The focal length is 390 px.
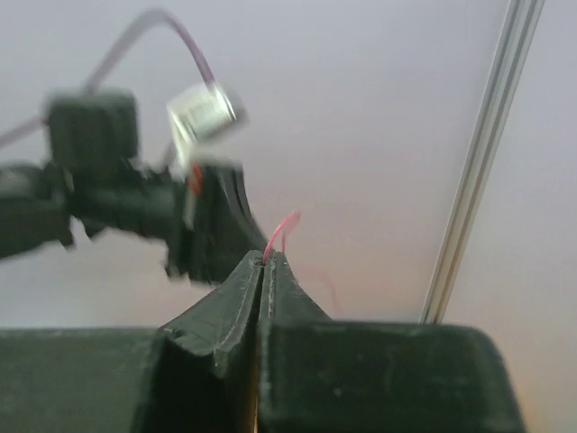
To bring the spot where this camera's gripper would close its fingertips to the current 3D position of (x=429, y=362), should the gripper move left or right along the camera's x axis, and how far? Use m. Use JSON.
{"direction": "right", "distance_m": 0.022}

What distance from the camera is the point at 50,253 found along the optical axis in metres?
0.647

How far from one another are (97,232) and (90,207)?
0.095ft

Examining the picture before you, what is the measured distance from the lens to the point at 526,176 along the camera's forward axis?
0.600 meters

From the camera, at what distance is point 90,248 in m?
0.655

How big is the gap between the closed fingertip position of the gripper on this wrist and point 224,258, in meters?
0.171

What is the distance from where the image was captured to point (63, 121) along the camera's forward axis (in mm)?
284

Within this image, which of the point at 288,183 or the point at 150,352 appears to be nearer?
the point at 150,352

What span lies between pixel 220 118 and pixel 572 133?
1.604ft

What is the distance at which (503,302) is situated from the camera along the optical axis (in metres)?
0.662

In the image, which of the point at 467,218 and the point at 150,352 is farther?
the point at 467,218

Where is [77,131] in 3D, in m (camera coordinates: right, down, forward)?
(-0.161, -0.065, 0.287)

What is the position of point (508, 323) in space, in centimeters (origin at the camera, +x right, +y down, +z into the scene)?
(36.7, 17.8, 65.2)

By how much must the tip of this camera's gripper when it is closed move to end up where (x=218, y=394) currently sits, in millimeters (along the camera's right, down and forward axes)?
(1, 8, -95)

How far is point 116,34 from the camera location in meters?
0.504

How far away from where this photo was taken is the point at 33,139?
0.551 meters

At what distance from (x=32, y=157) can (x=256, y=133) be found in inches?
13.29

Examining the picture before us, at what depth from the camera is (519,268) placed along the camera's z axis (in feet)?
2.044

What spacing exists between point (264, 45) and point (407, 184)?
0.344m

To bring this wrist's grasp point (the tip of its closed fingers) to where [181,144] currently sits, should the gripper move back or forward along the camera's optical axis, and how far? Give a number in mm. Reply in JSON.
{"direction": "forward", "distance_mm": 142}

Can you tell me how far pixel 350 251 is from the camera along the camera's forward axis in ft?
2.455

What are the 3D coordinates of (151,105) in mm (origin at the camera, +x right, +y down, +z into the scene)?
(-201, -163, 557)

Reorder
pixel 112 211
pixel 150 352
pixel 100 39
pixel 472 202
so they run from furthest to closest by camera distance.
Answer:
pixel 472 202
pixel 100 39
pixel 112 211
pixel 150 352

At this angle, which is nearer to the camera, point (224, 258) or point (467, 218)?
point (224, 258)

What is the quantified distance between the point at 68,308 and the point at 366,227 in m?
0.576

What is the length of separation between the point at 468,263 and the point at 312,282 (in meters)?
0.302

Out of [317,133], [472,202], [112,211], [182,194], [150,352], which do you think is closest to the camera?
[150,352]
